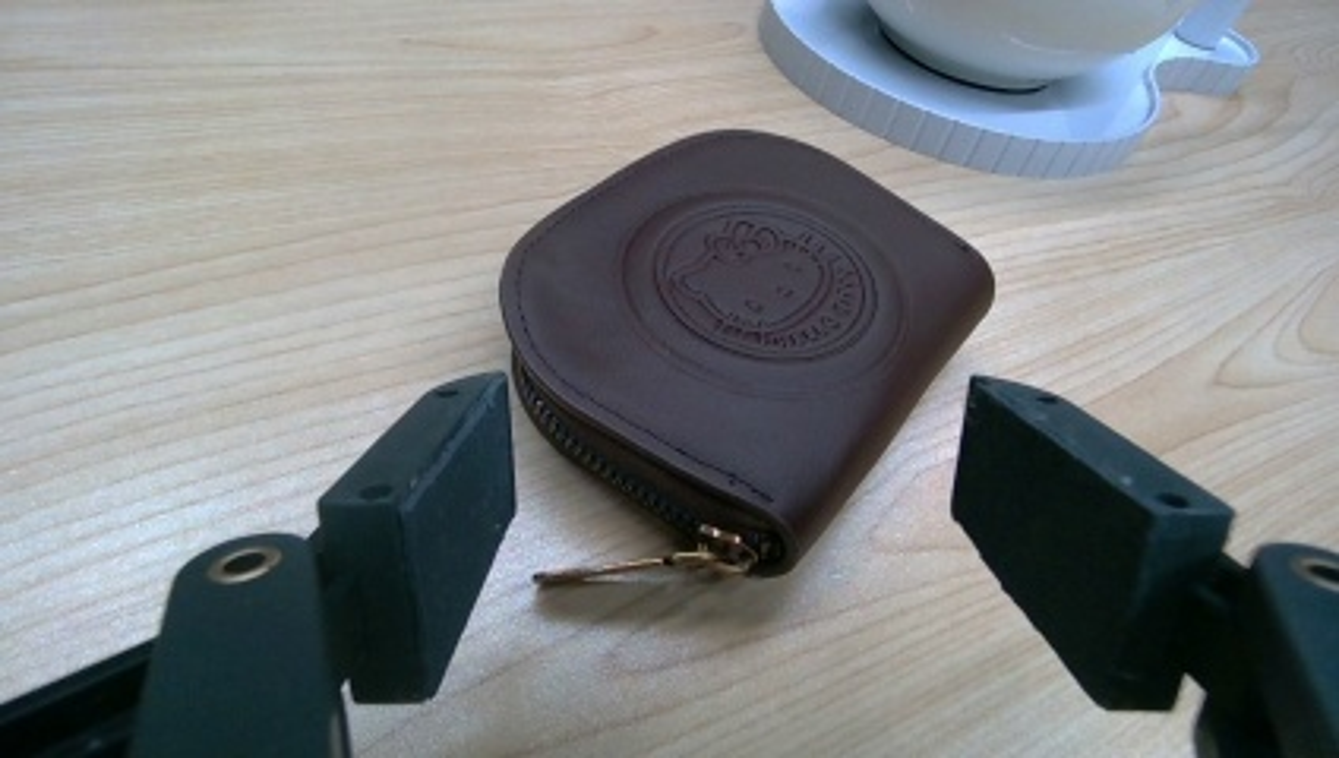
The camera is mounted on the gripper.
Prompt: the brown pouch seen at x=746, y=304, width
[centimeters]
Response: 8.6 cm

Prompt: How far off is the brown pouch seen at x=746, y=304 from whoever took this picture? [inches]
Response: 5.7 in

